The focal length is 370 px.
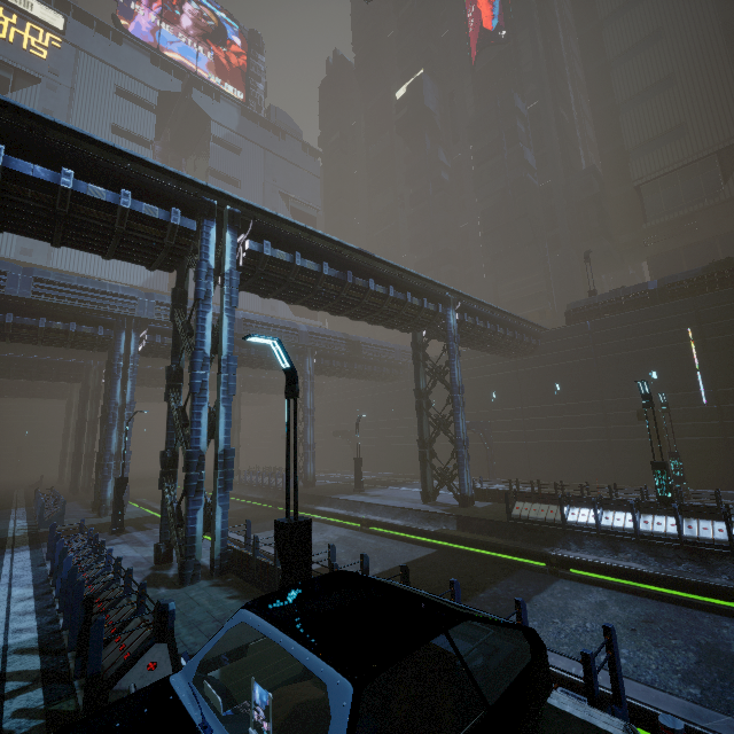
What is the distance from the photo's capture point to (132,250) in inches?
474

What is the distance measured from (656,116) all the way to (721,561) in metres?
47.1

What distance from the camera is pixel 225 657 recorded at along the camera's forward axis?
3.44 m

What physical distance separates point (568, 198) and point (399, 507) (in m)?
46.4

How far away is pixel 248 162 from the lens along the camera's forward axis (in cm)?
6147

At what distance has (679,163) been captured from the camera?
3697 centimetres

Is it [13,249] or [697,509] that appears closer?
[697,509]

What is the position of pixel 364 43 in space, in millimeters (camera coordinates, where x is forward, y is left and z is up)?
(74000, 578, 65328)

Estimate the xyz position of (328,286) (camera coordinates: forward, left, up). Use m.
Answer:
(15.93, 1.67, 3.51)

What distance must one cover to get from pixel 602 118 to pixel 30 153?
5810 centimetres

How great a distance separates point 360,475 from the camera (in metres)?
26.9

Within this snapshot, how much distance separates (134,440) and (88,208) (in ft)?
247

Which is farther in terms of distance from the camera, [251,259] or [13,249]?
[13,249]

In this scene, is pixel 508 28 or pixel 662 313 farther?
pixel 508 28

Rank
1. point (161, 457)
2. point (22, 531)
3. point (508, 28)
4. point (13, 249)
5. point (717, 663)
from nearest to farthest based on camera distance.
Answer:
point (717, 663), point (161, 457), point (22, 531), point (13, 249), point (508, 28)

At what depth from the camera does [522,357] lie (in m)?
31.4

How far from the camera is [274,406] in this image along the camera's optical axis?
6188 centimetres

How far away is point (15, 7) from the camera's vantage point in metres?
43.0

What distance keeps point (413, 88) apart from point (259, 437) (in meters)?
62.2

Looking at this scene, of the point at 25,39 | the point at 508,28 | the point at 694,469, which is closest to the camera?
the point at 694,469

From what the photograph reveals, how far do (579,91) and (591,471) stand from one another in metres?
70.7

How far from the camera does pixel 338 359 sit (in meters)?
34.9

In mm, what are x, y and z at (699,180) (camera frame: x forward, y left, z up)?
(36188, -32738, 18376)
